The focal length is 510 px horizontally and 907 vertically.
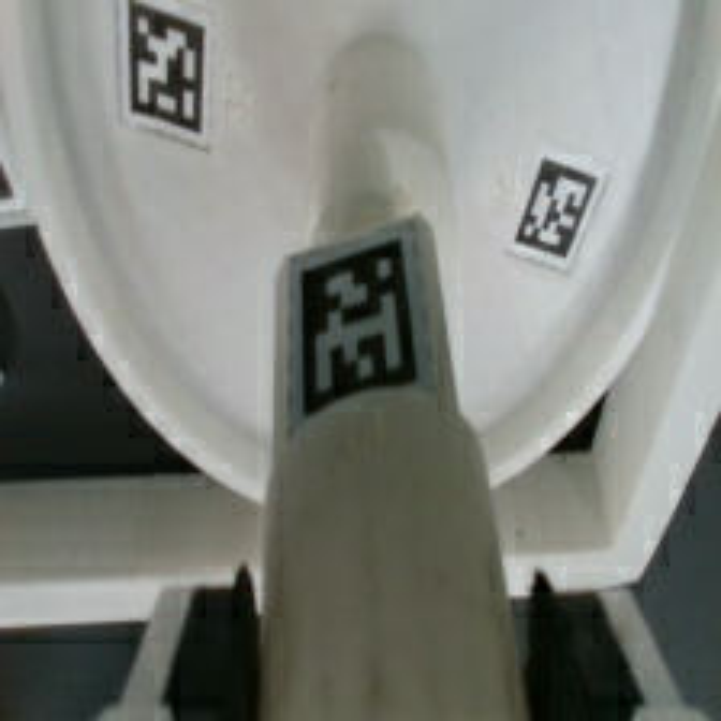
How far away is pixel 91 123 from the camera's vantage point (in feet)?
0.499

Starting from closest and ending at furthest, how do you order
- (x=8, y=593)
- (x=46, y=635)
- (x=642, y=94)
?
1. (x=642, y=94)
2. (x=8, y=593)
3. (x=46, y=635)

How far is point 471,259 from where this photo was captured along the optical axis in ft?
0.592

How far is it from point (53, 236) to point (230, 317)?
0.187 ft

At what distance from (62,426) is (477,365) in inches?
6.89

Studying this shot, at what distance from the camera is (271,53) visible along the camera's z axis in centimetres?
14.5

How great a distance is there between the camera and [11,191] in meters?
0.155

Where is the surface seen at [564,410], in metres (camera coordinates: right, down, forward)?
(0.078, 0.012, 0.199)

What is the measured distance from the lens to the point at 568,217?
0.572ft

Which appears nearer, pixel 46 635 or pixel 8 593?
pixel 8 593

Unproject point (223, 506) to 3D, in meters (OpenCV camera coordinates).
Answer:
(-0.064, 0.039, 0.230)

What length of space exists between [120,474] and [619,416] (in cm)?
21.8

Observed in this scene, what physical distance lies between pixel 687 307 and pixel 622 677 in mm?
125

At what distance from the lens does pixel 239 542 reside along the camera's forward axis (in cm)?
22.5

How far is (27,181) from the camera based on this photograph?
0.144 meters

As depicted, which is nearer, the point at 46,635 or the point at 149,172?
the point at 149,172

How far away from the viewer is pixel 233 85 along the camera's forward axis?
0.149m

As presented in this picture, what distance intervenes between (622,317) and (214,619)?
0.158 m

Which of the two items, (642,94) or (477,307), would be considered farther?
(477,307)

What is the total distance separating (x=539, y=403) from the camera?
0.677 feet

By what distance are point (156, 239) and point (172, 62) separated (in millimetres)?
40

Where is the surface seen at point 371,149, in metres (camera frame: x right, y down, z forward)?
(0.002, -0.028, 0.125)

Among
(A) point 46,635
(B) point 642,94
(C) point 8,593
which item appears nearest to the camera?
(B) point 642,94
